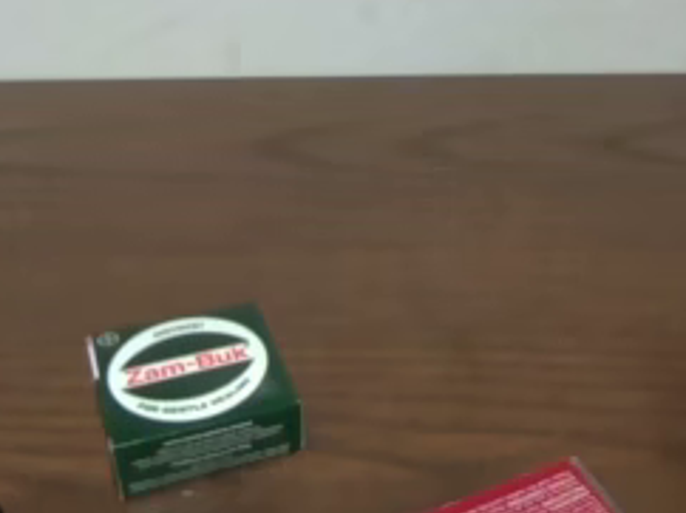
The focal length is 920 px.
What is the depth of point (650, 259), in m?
0.440
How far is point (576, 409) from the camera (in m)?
0.351
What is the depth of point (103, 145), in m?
0.522
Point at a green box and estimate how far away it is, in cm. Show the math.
Pixel: (199, 401)
Endpoints: (104, 418), (288, 374)
Apparent span = √((288 - 104)² + (418 - 374)²) = 189 px
Physical span ≈ 6.3 cm
Distance = focal length × physical span / apparent span = 920 × 6.3 / 189 = 30.7 cm
